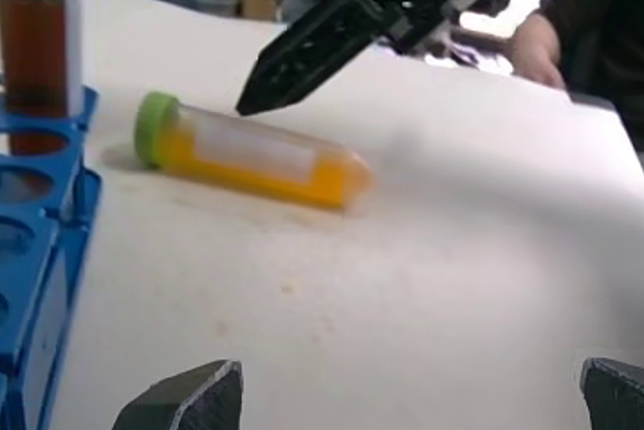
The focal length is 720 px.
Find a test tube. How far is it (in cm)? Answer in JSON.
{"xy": [183, 140], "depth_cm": 33.2}
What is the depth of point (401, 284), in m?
0.30
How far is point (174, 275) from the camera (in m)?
0.27
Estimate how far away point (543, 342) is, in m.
0.28
